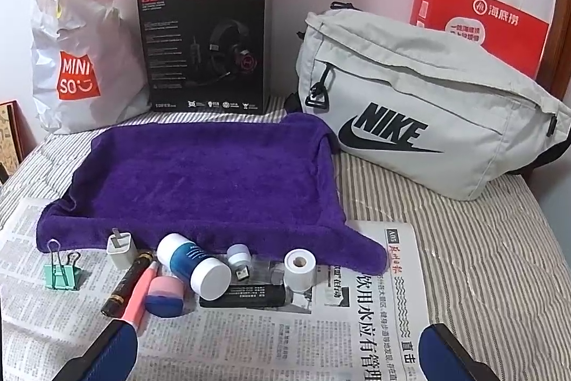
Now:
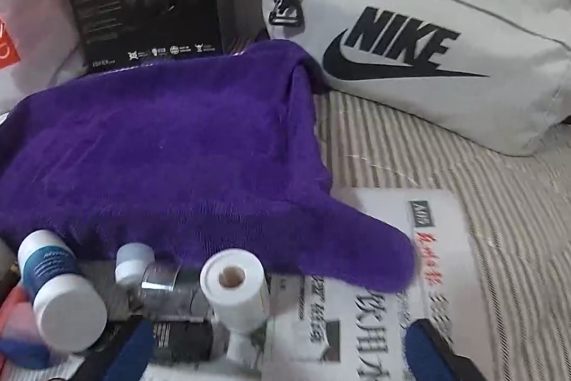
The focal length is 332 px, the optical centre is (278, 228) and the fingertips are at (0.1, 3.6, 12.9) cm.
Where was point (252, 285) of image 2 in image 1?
[310, 266]
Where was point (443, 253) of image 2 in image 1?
[403, 257]
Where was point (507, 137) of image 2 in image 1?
[456, 189]
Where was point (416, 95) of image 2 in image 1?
[398, 161]
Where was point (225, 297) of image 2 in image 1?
[298, 270]
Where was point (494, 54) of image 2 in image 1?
[449, 138]
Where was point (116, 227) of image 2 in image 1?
[210, 235]
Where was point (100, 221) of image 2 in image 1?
[201, 231]
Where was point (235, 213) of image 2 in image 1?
[290, 231]
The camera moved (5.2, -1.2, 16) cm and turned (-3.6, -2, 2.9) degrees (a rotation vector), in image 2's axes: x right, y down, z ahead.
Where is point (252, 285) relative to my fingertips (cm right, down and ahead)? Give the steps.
In image 1: (310, 266)
Lens distortion: small
Corrected for the turn = (310, 266) rotated by (3.6, 2, -2.9) degrees = (323, 243)
Parallax in x = 323 - 252 = 71 px
Pixels from centre = 323 - 278 = 45 px
Depth = (focal length * move right - pixels from centre * move ahead) / parallax = (332 * 5.2 - 45 * 16) / 71 = (1726.4 - 720) / 71 = 1006.4 / 71 = 14.2 cm
Right of the camera = (x - centre x) * depth / focal length = (252 - 278) * 14.2 / 332 = -1.1 cm
Down from the camera = (y - centre y) * depth / focal length = (285 - 228) * 14.2 / 332 = 2.4 cm
Offset = (right, down, depth) - fingertips = (-1.1, 2.4, 14.2) - (0.1, 3.6, 12.9) = (-1.2, -1.2, 1.3) cm
If I closed now, would that point be between the fingertips? no
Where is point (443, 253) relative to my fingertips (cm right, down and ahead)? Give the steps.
In image 1: (403, 257)
Lens distortion: too large to triangulate
Depth by eye ≈ 17.2 cm
Right of the camera ≈ 9.4 cm
Down from the camera ≈ 1.4 cm
Offset = (right, down, depth) - fingertips = (9.4, 1.4, 17.2) - (0.1, 3.6, 12.9) = (9.3, -2.2, 4.3) cm
If I closed now, would that point be between the fingertips? no
